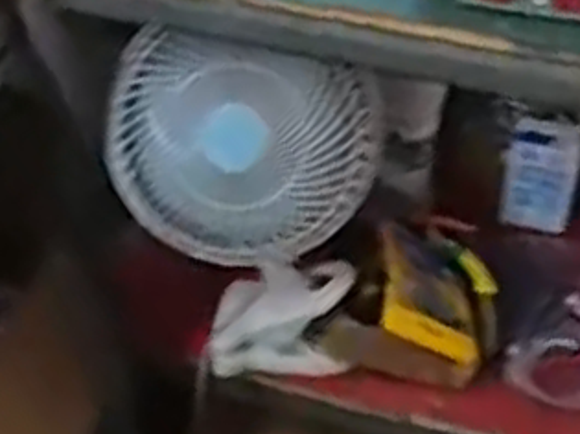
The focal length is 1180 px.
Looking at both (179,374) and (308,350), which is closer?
(308,350)

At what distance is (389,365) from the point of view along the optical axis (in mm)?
1042

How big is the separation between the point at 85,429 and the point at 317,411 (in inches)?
9.27

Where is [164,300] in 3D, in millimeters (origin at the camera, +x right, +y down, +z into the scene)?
(-126, 84, 1186)

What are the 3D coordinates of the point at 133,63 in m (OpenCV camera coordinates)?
(-0.122, -0.119, 0.921)

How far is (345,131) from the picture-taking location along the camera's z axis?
91.7 centimetres

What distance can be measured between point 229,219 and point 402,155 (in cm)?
28.0

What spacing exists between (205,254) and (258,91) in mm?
162

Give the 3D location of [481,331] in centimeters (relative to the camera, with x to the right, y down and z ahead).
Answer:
(17.2, 10.3, 105.5)

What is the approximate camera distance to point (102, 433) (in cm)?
118.1

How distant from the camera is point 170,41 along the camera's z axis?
906 mm

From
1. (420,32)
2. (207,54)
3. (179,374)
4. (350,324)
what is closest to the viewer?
(420,32)

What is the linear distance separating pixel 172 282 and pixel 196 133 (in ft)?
1.020

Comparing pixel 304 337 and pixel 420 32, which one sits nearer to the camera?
pixel 420 32

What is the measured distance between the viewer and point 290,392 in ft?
3.517

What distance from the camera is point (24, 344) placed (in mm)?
1197

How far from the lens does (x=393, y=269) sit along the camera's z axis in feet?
3.410

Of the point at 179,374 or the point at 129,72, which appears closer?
the point at 129,72

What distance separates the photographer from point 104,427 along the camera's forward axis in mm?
1176

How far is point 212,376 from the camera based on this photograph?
1.069 m

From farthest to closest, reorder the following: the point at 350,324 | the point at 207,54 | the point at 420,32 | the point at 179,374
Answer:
the point at 179,374
the point at 350,324
the point at 207,54
the point at 420,32

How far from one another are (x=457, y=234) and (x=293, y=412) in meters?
0.226

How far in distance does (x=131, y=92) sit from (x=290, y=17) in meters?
0.192
